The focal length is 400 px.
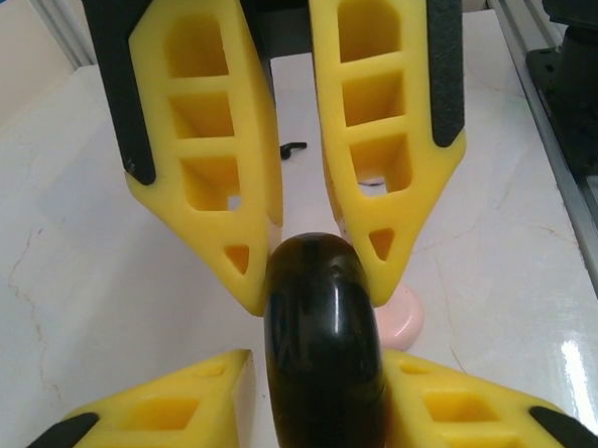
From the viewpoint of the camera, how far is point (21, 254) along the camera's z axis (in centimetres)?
38.8

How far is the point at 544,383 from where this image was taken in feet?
0.70

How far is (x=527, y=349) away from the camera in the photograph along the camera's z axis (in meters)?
0.23

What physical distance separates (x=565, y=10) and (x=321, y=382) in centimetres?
35.4

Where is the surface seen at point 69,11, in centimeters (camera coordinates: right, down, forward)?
(-41.1, -37.9, 70.5)

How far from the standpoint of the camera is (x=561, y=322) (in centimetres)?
23.2

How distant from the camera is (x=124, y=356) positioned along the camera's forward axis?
283 mm

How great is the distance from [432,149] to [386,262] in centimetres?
2.3

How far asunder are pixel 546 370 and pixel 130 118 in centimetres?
24.3

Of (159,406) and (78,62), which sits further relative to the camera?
(78,62)

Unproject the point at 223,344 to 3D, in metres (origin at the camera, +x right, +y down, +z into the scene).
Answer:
(-0.052, 0.082, 0.272)

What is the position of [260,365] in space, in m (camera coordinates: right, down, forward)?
(-0.025, 0.091, 0.256)

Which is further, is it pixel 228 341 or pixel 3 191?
pixel 3 191

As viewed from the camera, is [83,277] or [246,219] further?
[83,277]

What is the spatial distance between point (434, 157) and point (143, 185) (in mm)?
55

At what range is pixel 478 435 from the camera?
0.06 metres

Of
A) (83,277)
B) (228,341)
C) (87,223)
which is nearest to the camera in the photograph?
(228,341)

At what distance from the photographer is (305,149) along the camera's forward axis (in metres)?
0.41

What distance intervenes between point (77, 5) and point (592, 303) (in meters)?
0.86

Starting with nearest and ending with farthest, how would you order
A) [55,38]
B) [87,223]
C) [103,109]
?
[87,223] < [103,109] < [55,38]

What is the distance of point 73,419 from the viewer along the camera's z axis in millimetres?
64

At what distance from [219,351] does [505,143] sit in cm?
29.7

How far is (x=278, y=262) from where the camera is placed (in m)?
0.08
